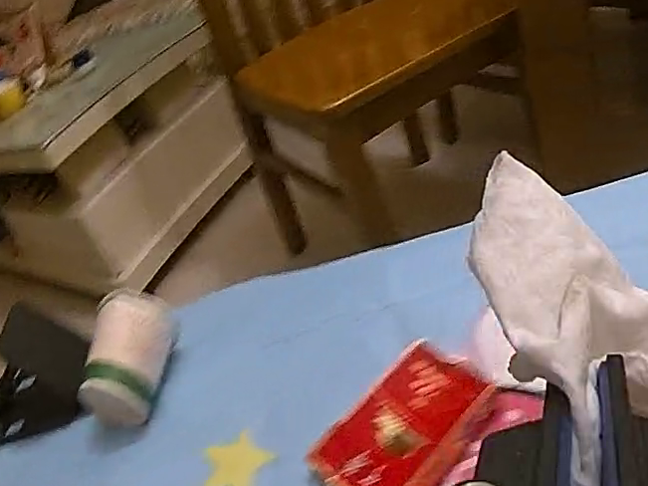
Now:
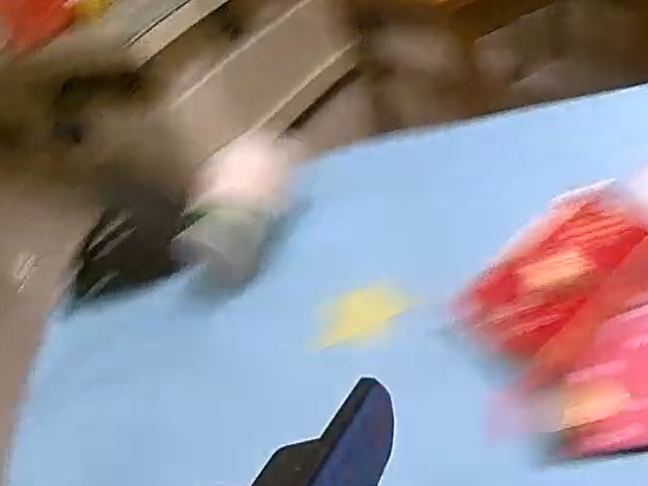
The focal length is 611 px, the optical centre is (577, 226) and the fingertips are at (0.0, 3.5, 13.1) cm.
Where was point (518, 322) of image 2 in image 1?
[368, 473]
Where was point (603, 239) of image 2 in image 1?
[443, 391]
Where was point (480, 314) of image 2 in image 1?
[337, 464]
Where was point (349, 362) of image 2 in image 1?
out of view
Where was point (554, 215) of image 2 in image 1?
[402, 366]
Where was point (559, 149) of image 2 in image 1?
[413, 290]
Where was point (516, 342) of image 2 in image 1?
out of view
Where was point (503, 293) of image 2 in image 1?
[356, 445]
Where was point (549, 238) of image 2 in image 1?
[396, 390]
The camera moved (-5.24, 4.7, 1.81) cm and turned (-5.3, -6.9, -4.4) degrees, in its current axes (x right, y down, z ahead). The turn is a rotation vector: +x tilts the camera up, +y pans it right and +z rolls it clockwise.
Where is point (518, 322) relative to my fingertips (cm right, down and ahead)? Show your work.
Same point in image 1: (368, 473)
Lens distortion: too large to triangulate
Estimated depth ~ 28.0 cm
Right of the camera = (x - centre x) * depth / focal length = (518 - 577) * 28.0 / 611 = -2.7 cm
Down from the camera = (y - centre y) * depth / focal length = (322 - 226) * 28.0 / 611 = 4.4 cm
From the fingertips = (right, down, depth) - fingertips = (-2.7, 4.4, 28.0) - (0.0, 3.5, 13.1) = (-2.7, 0.9, 14.9) cm
Would the fingertips close on that exact spot? no
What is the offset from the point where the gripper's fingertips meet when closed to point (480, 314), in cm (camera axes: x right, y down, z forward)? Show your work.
Same point in image 1: (337, 464)
Lens distortion: too large to triangulate
Estimated depth ~ 28.7 cm
Right of the camera = (x - centre x) * depth / focal length = (480 - 577) * 28.7 / 611 = -4.6 cm
Down from the camera = (y - centre y) * depth / focal length = (314 - 226) * 28.7 / 611 = 4.1 cm
From the fingertips = (right, down, depth) - fingertips = (-4.6, 4.1, 28.7) - (0.0, 3.5, 13.1) = (-4.6, 0.6, 15.6) cm
Would the fingertips close on that exact spot? no
